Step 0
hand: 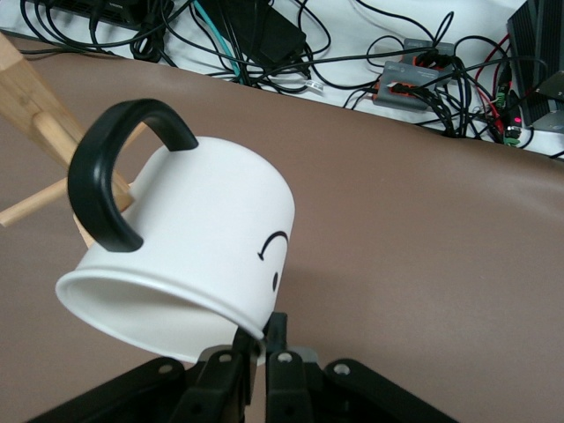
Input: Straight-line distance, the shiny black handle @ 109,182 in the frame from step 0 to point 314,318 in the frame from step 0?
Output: 16.0 inches
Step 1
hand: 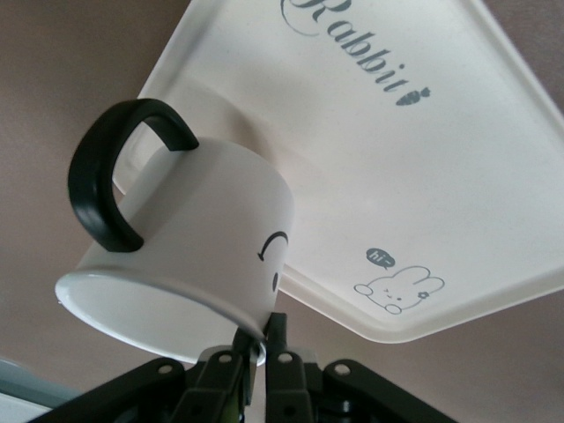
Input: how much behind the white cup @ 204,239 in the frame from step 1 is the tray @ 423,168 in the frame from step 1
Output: 3.2 inches
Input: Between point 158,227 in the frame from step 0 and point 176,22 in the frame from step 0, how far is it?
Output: 21.9 inches
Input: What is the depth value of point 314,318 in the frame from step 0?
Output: 18.5 inches
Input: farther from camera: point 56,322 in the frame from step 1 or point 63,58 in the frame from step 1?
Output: point 56,322 in the frame from step 1
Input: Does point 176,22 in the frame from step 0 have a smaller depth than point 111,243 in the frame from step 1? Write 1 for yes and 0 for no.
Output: 0
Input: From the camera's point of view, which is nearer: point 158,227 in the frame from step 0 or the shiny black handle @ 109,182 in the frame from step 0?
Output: the shiny black handle @ 109,182 in the frame from step 0
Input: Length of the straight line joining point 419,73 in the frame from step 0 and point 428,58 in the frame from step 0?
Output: 1.8 inches
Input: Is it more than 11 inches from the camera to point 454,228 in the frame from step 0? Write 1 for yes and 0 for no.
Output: 1
